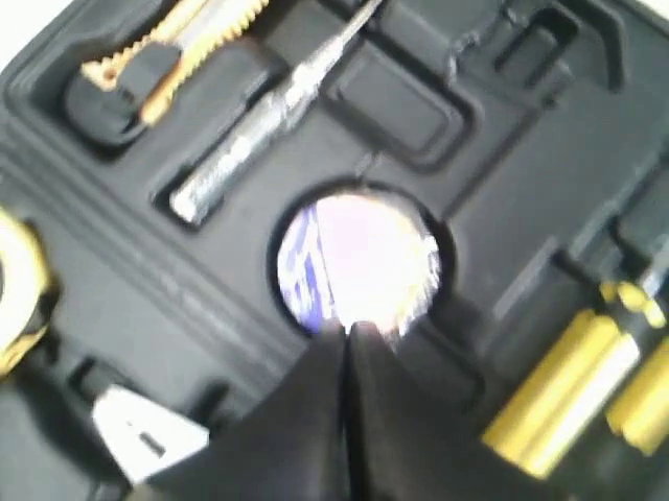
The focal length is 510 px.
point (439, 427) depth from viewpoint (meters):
0.073
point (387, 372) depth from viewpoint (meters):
0.091
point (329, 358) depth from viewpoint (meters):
0.095
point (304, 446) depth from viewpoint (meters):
0.066
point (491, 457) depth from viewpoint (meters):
0.065
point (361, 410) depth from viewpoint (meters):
0.081
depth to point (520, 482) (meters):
0.058
